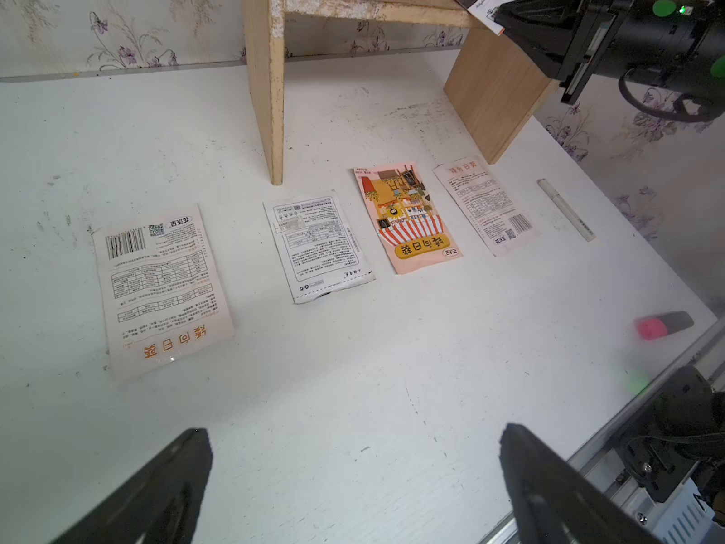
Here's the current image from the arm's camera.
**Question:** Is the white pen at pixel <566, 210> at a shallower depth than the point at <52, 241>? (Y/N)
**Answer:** N

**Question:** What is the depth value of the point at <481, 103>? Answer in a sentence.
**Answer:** Judging by eye, the point at <481, 103> is 54.8cm from the camera.

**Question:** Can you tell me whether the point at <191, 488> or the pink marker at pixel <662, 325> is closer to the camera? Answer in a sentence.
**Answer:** Of the point at <191, 488> and the pink marker at pixel <662, 325>, the lower depth value goes to the point at <191, 488>.

